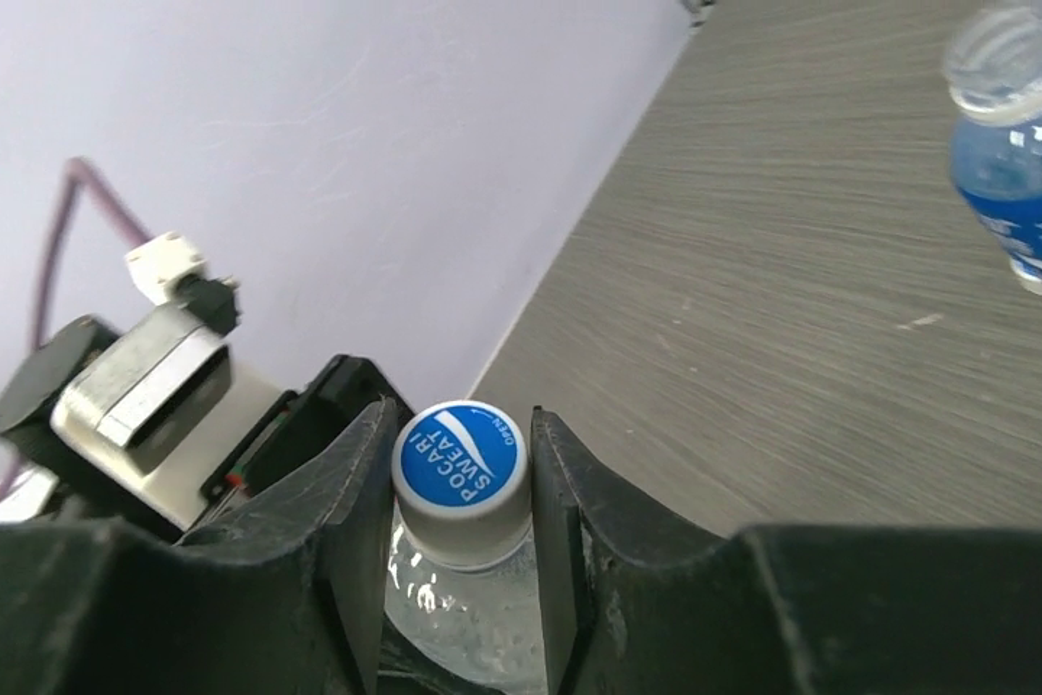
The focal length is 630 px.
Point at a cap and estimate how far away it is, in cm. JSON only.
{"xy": [458, 452], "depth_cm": 13.2}
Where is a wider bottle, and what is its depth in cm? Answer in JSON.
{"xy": [462, 607], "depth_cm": 15.5}
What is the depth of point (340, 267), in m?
0.739
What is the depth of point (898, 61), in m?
0.468
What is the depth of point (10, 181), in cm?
60.7
